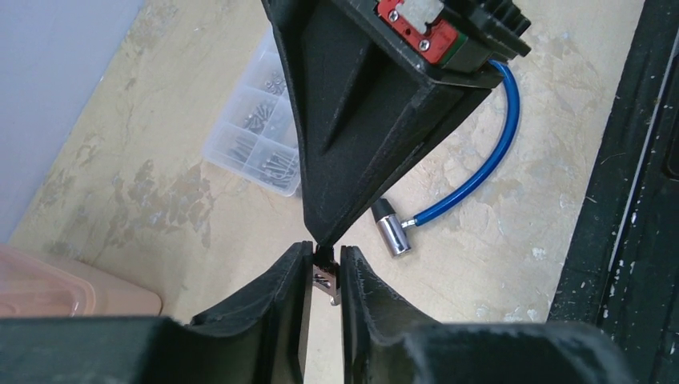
distance the small key located at (327,282) to the spot at pixel (174,119) (meters): 0.436
less depth (the spot at pixel (513,267) vs the small key located at (327,282)): small key located at (327,282)
distant one of the spot at pixel (357,185), the spot at pixel (396,259): spot at pixel (396,259)
Euclidean distance the spot at pixel (357,185) to the spot at pixel (513,267) (meters): 0.270
the spot at pixel (174,119) range from camera (meters): 0.491
the spot at pixel (283,127) distance from lens (meters): 0.388
sensor-to-spot at pixel (632,303) distance (meters): 0.289
measured depth of the spot at pixel (289,320) (meters): 0.090
